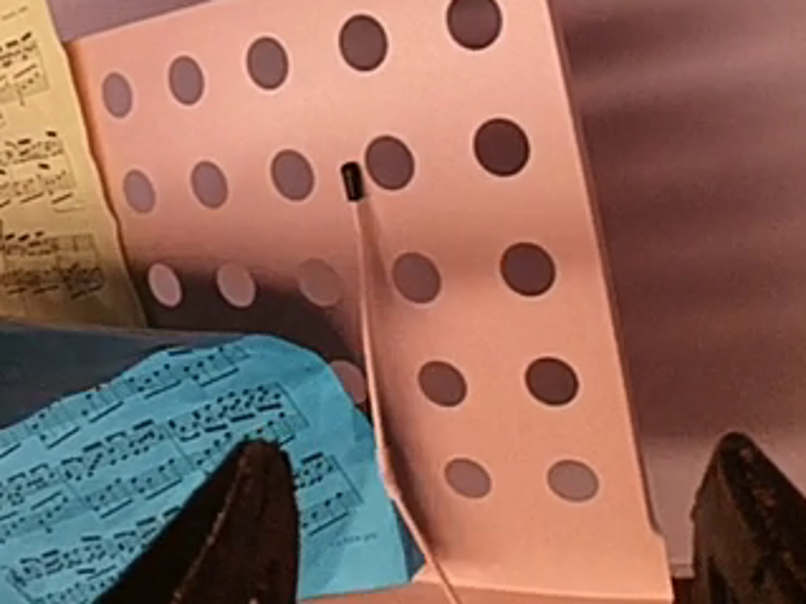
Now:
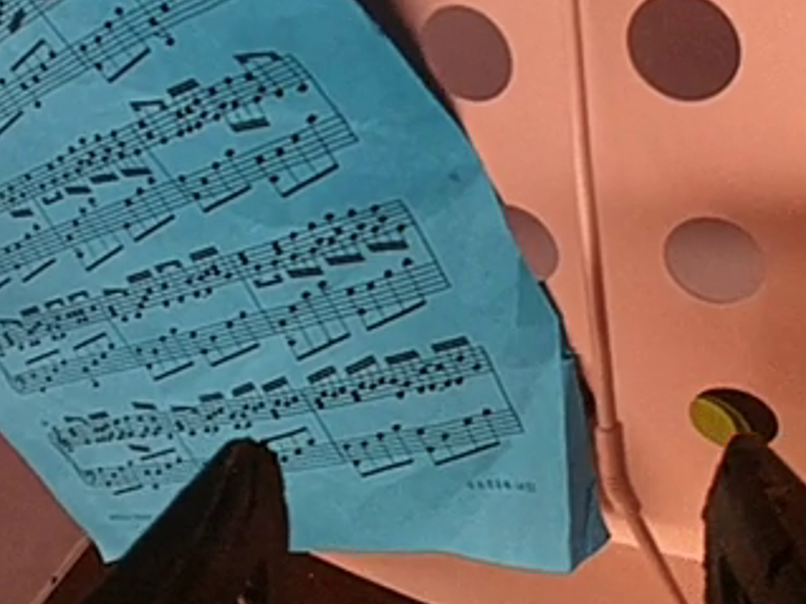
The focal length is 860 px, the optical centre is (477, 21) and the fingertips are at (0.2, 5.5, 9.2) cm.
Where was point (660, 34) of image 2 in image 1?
[406, 271]
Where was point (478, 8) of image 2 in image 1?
[323, 260]
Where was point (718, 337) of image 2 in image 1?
[450, 426]
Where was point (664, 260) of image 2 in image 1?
[418, 384]
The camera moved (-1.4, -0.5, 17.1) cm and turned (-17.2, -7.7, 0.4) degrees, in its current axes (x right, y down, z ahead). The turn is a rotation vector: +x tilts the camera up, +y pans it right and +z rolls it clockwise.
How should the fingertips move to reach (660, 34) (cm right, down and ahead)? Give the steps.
Same point in image 1: (406, 271)
Lens distortion: small
Corrected for the turn = (406, 271) rotated by (17.2, 7.7, -0.4) degrees = (524, 6)
Disparity in x = 524 − 660 = -136 px
Pixels from centre = 524 − 477 = 47 px
Depth = (focal length × move right − pixels from centre × move ahead) / disparity = (860 × (-1.4) − 47 × 17.1) / (-136) = (-1204 − 803.7) / (-136) = -2007.7 / (-136) = 14.8 cm
Right of the camera = (x − centre x) × depth / focal length = (660 − 477) × 14.8 / 860 = 3.1 cm
Down from the camera = (y − centre y) × depth / focal length = (34 − 21) × 14.8 / 860 = 0.2 cm
From the fingertips = (right, down, depth) − fingertips = (3.1, 0.2, 14.8) − (0.2, 5.5, 9.2) = (2.9, -5.3, 5.6) cm
Is that point where the fingertips would close? no
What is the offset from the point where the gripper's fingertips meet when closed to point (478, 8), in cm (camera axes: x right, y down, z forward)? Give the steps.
Same point in image 1: (323, 260)
Lens distortion: too large to triangulate
Estimated depth ≈ 15.6 cm
Right of the camera = (x − centre x) × depth / focal length = (478 − 477) × 15.6 / 860 = 0.0 cm
Down from the camera = (y − centre y) × depth / focal length = (8 − 21) × 15.6 / 860 = -0.2 cm
From the fingertips = (right, down, depth) − fingertips = (0.0, -0.2, 15.6) − (0.2, 5.5, 9.2) = (-0.2, -5.7, 6.4) cm
Is that point where the fingertips would close? no
